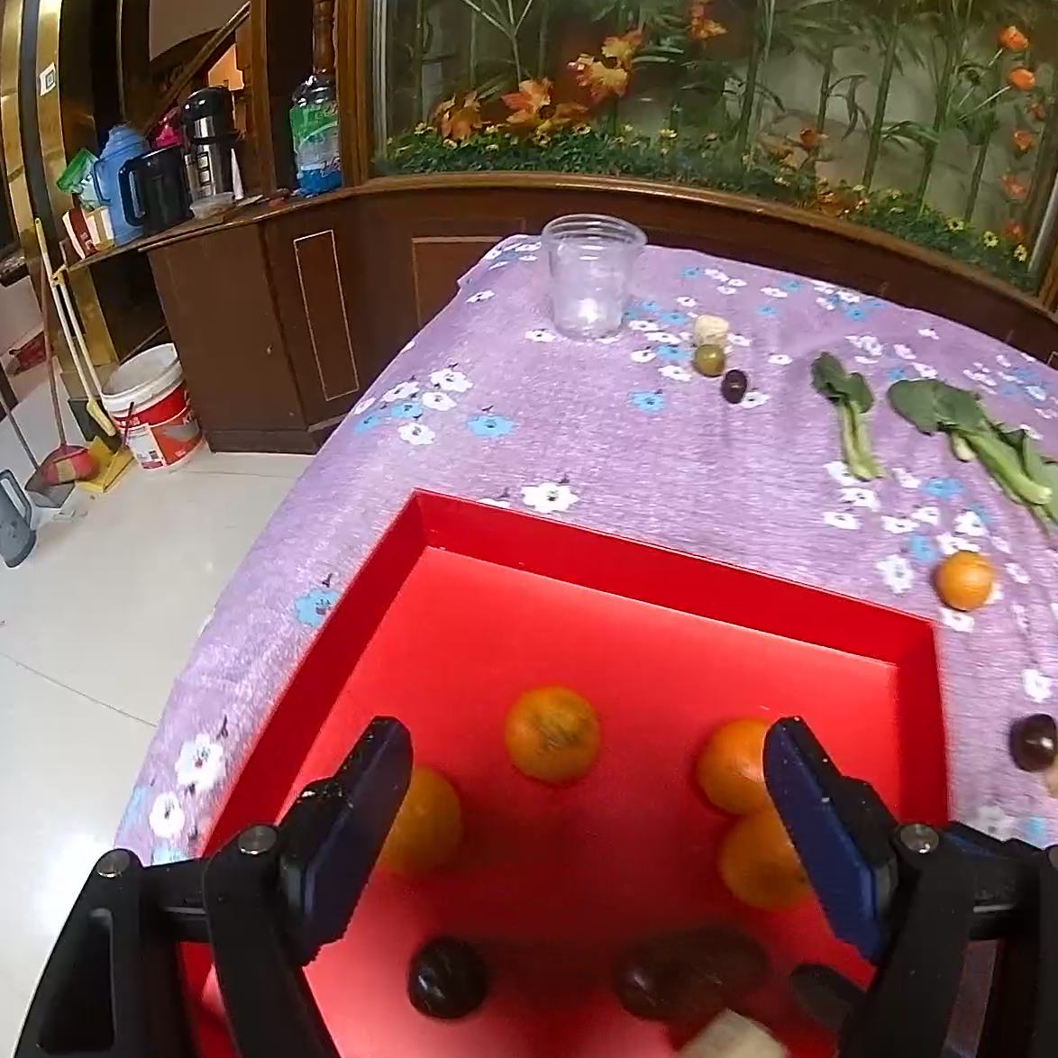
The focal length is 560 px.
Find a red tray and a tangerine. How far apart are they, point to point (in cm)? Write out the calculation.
Red tray: at (473, 605), depth ≈ 23.4 cm
Tangerine: at (553, 731), depth ≈ 17.2 cm
Offset in the image plane ≈ 5.3 cm
Depth offset = 23.4 - 17.2 = 6.2 cm
Distance = √(offset in the image plane² + depth offset²) = √(5.3² + 6.2²) = 8.2 cm
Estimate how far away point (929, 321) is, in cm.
54.7
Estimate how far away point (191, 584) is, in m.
1.121
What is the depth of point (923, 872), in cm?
6.1
